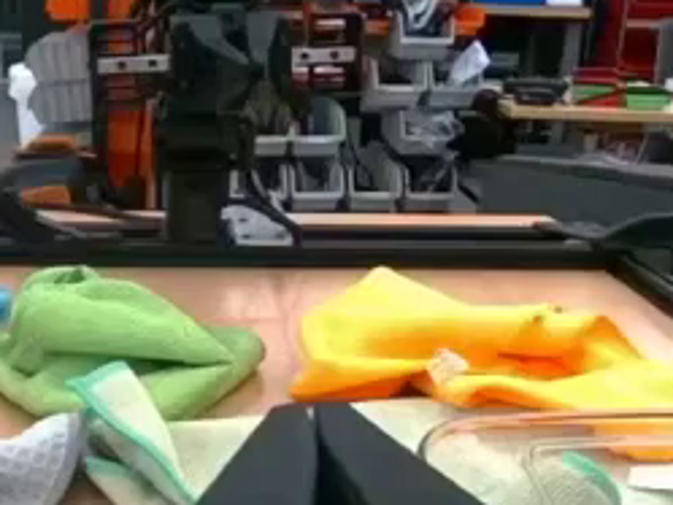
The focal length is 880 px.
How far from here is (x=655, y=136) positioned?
2598mm

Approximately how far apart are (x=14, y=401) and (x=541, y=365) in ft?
1.004

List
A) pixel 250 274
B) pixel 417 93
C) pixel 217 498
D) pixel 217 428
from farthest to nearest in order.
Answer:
pixel 417 93 > pixel 250 274 > pixel 217 428 > pixel 217 498

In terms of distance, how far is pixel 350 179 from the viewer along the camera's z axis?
250.2 centimetres

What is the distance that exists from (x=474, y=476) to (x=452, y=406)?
7.8cm

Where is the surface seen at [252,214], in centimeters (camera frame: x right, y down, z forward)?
(-8.1, -3.5, 81.6)

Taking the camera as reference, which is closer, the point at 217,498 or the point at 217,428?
the point at 217,498

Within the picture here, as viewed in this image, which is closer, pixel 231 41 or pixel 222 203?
pixel 231 41

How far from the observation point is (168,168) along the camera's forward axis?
730 mm

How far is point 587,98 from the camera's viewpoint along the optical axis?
2602 millimetres

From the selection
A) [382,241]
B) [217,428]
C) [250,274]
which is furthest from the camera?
[382,241]

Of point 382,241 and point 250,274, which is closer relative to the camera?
point 250,274

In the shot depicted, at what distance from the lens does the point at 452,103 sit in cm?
248.9

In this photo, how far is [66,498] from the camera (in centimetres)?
40.1

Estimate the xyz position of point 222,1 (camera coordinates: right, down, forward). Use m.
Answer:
(-0.079, -0.171, 0.598)

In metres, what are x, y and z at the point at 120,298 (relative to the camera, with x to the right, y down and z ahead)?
(-0.130, 0.028, 0.511)

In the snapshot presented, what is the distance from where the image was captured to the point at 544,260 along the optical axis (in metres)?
0.800

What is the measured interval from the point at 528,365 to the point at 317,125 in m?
1.986

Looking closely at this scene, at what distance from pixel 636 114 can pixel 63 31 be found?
5.658 feet

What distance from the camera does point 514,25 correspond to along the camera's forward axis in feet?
15.409

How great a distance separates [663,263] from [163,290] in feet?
1.419

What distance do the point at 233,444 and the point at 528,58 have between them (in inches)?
179.29

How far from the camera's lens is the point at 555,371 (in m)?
0.526
